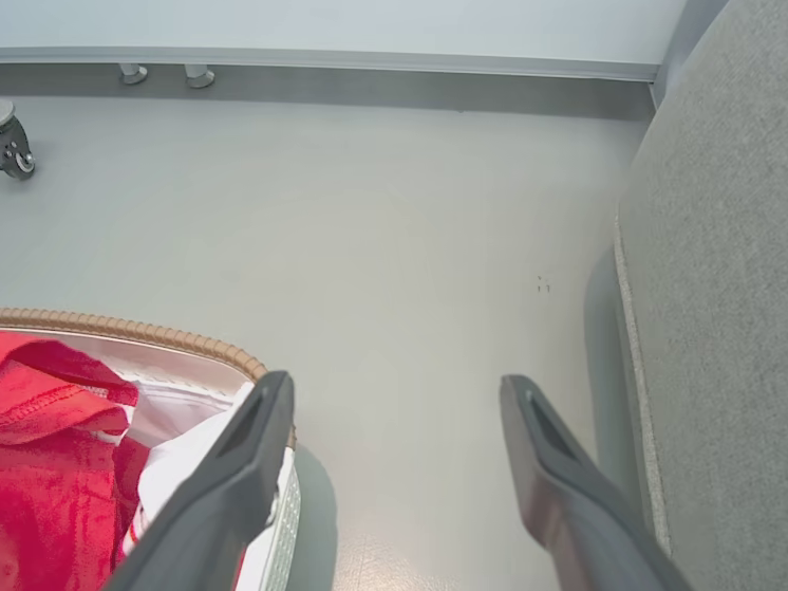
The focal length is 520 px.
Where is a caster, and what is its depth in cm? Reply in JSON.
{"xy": [7, 154], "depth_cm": 57.4}
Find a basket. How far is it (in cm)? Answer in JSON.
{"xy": [110, 339], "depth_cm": 32.1}
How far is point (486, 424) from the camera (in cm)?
43.2
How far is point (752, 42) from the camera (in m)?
0.238
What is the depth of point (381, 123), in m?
0.636
